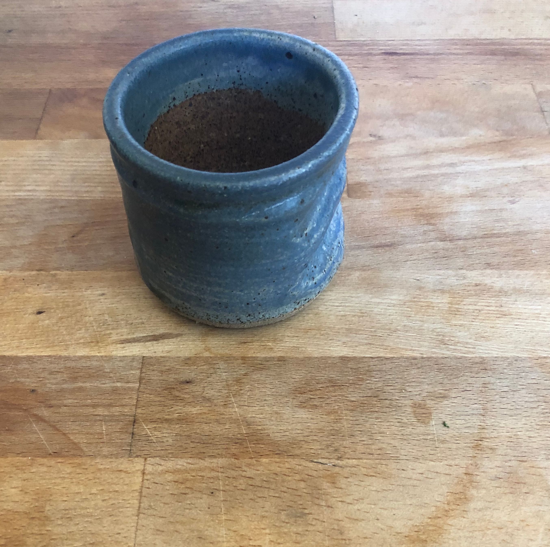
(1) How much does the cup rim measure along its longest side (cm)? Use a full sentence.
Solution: In real life, the cup rim is about 8.2 cm long.
